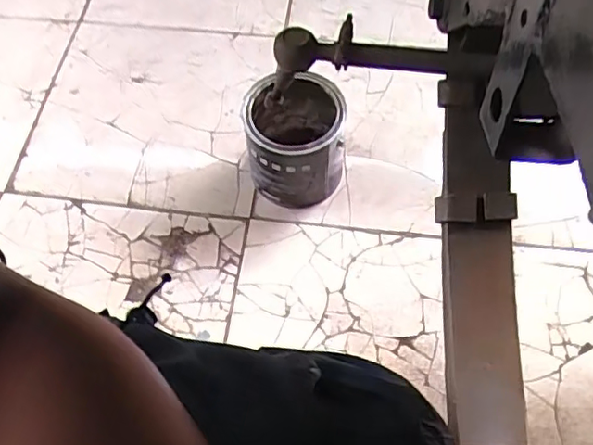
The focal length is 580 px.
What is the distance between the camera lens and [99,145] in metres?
0.928

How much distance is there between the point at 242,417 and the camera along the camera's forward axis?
0.980 feet

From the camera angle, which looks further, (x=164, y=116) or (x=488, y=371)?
(x=164, y=116)

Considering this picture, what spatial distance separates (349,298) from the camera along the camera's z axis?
2.788 feet

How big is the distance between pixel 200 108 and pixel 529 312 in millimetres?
600

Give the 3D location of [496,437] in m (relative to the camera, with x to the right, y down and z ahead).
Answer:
(0.174, 0.187, 0.508)

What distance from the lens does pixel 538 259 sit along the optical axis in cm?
86.3

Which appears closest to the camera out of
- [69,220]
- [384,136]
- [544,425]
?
[544,425]

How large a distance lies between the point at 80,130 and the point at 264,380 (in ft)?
2.452

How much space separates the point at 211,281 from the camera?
33.64 inches

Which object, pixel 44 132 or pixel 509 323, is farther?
pixel 44 132

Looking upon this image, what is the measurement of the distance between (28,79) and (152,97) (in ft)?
0.727

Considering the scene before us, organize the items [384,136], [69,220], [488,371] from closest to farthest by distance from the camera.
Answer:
[488,371], [69,220], [384,136]

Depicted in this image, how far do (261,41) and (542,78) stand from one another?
67.1cm

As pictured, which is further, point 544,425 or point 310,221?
point 310,221

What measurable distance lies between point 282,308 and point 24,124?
51.2 cm

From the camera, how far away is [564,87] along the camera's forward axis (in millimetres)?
364

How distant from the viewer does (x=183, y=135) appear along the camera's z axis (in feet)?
3.083

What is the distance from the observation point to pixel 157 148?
942 millimetres

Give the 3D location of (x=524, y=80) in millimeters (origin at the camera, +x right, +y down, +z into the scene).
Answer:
(138, -86, 354)

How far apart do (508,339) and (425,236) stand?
0.357m

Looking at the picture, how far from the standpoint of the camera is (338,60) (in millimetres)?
511

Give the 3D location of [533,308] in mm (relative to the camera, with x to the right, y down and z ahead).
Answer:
(336, 122, 827)
